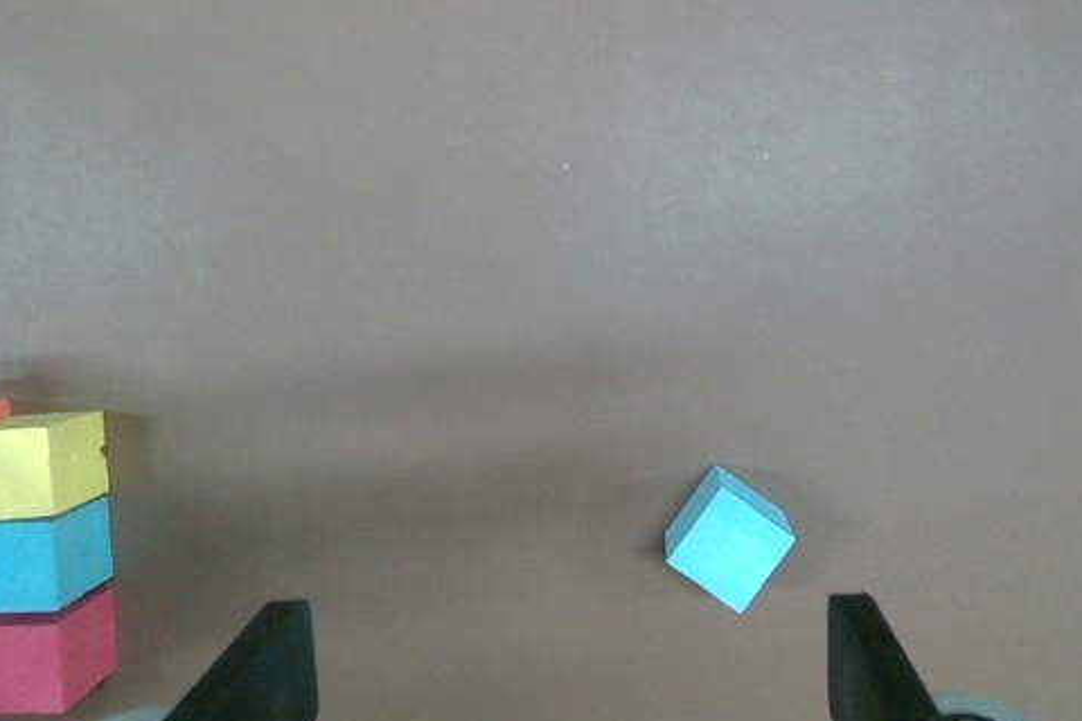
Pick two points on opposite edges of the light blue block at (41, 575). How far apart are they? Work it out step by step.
Actual size: about 6.0 cm
Edges: (32, 520), (48, 611)
Size in pixels = sqrt((48 - 32)^2 + (611 - 520)^2) = 92 px
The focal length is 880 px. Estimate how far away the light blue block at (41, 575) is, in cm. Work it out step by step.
Depth = focal length * actual size / size in pixels = 880 * 6.0 / 92 = 57.4 cm
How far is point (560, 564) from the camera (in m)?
0.614
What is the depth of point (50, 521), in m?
0.557
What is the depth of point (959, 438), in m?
0.603
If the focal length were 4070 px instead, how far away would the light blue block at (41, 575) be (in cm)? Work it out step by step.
Depth = focal length * actual size / size in pixels = 4070 * 6.0 / 92 = 265.4 cm
